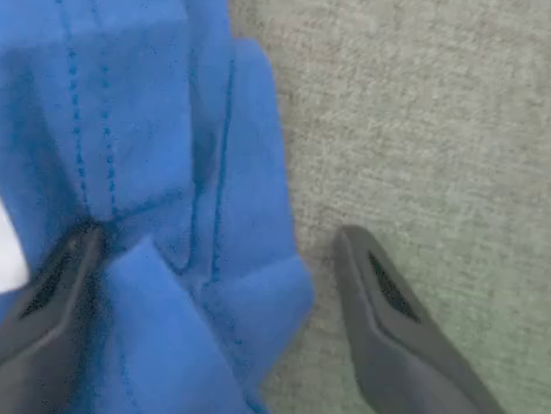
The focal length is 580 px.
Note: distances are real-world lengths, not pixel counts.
Query: dist the spot at [142, 398] to the spot at [483, 11]?
Result: 3.8in.
Query: Could you work out the distance between the spot at [64, 332] and the spot at [168, 175]?
Result: 1.2in.
Query: From where the camera sits, does the spot at [64, 332] lie nearer than the spot at [483, 11]?
Result: Yes.
Query: Work out how far the spot at [293, 139] is from the spot at [240, 189].
Result: 0.6in.
Query: How far back from the lens is the spot at [168, 175]?
Result: 3.8in.
Query: Report the depth value at the spot at [240, 189].
Result: 4.0in.
